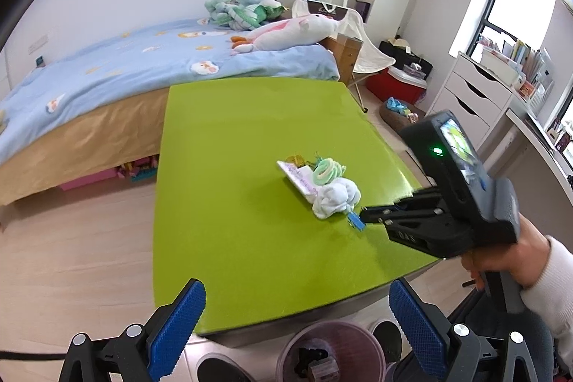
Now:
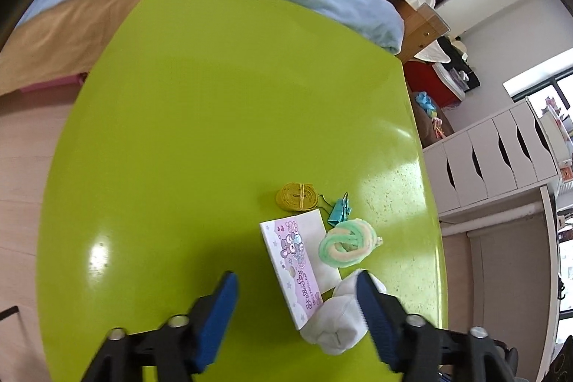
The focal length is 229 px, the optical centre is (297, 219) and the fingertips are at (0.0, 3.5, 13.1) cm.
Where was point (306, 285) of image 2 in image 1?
[307, 184]
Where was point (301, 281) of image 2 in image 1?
[304, 182]
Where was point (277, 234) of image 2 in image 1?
[286, 167]
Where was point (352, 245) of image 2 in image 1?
[325, 169]
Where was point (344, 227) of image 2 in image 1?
[320, 165]
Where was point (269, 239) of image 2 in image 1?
[282, 167]
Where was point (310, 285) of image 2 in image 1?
[309, 185]
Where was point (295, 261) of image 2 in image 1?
[298, 176]
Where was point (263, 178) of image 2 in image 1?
[272, 157]
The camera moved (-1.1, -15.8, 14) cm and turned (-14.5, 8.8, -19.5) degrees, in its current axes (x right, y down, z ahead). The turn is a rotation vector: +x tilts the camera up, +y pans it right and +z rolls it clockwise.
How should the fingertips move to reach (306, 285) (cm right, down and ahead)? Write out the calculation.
Same point in image 1: (307, 184)
Lens distortion: small
Without the rotation = (307, 184) rotated by (14.5, -8.8, 19.5) degrees = (294, 122)
Disparity in y = 122 - 285 = -163 px
Pixels from centre = 122 - 219 = -97 px
Depth = (focal length * move down - pixels from centre * move ahead) / disparity = (229 * (-15.8) - (-97) * 14) / (-163) = (-3618.2 - (-1358)) / (-163) = -2260.2 / (-163) = 13.9 cm
Right of the camera = (x - centre x) * depth / focal length = (306 - 297) * 13.9 / 229 = 0.5 cm
Down from the camera = (y - centre y) * depth / focal length = (285 - 219) * 13.9 / 229 = 4.0 cm
Offset = (right, down, depth) - fingertips = (0.5, 4.0, 13.9) - (0.0, 3.5, 13.1) = (0.5, 0.5, 0.8) cm
Between the fingers? maybe
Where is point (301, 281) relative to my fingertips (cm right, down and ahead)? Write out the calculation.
Same point in image 1: (304, 182)
Lens distortion: small
Without the rotation = (304, 182) rotated by (14.5, -8.8, 19.5) degrees = (292, 118)
Disparity in y = 118 - 281 = -163 px
Pixels from centre = 118 - 219 = -101 px
Depth = (focal length * move down - pixels from centre * move ahead) / disparity = (229 * (-15.8) - (-101) * 14) / (-163) = (-3618.2 - (-1414)) / (-163) = -2204.2 / (-163) = 13.5 cm
Right of the camera = (x - centre x) * depth / focal length = (301 - 297) * 13.5 / 229 = 0.2 cm
Down from the camera = (y - centre y) * depth / focal length = (281 - 219) * 13.5 / 229 = 3.7 cm
Offset = (right, down, depth) - fingertips = (0.2, 3.7, 13.5) - (0.0, 3.5, 13.1) = (0.2, 0.2, 0.4) cm
Between the fingers? yes
